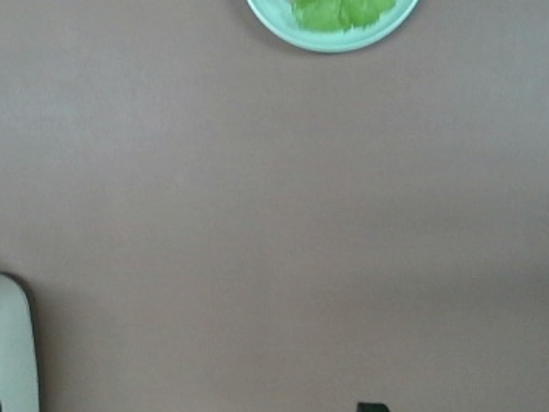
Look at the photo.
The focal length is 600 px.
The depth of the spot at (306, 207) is 66.6 centimeters.
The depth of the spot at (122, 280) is 66.9 centimeters.
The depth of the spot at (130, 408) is 68.4 centimeters.
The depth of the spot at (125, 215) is 66.2 centimeters.
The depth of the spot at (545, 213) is 67.3 centimeters.
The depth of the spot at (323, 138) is 66.0 centimeters.
